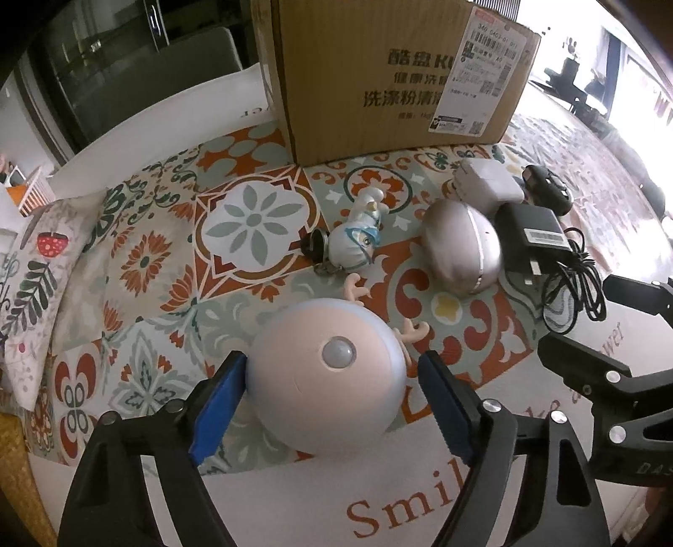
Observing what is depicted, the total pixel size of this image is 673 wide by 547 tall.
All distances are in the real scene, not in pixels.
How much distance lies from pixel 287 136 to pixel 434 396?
0.192 m

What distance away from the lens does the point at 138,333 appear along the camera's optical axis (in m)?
0.133

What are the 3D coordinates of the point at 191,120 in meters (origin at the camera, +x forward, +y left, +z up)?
(0.258, 0.193, 0.224)

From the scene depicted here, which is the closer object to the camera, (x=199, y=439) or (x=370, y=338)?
(x=199, y=439)

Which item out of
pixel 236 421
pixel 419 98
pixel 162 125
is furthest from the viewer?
pixel 162 125

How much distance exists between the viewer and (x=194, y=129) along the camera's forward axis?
9.58 inches

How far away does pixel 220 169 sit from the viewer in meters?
0.198

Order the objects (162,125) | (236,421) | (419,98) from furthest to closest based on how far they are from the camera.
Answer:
(162,125), (419,98), (236,421)

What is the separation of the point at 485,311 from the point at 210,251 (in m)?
0.180

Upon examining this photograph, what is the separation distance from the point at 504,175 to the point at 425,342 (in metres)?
0.142

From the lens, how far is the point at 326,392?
0.296 feet

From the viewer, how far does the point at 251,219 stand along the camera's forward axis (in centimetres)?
16.9

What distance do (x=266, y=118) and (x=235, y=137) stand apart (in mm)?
45

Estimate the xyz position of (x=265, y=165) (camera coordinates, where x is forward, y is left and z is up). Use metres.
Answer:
(0.196, 0.058, 0.101)

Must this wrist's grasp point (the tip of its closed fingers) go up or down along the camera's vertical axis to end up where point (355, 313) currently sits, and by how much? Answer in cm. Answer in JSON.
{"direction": "up", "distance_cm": 2.3}

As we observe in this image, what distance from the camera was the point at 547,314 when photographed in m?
0.134

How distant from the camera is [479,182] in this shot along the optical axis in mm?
149

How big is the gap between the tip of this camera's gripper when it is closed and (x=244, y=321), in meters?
0.053

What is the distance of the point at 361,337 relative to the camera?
101 millimetres

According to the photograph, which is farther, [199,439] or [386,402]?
[386,402]

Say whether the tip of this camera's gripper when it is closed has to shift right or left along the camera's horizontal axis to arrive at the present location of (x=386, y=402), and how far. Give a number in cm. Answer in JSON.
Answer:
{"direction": "right", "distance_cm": 2.1}

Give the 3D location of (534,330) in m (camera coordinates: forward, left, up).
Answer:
(0.130, -0.132, -0.029)

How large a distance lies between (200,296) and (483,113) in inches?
11.13

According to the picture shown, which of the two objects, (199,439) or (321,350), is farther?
(321,350)

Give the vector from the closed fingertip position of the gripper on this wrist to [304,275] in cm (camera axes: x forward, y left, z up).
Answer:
(1.9, 1.7, 4.1)

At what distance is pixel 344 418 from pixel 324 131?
17.7cm

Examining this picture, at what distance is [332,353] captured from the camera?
3.79 inches
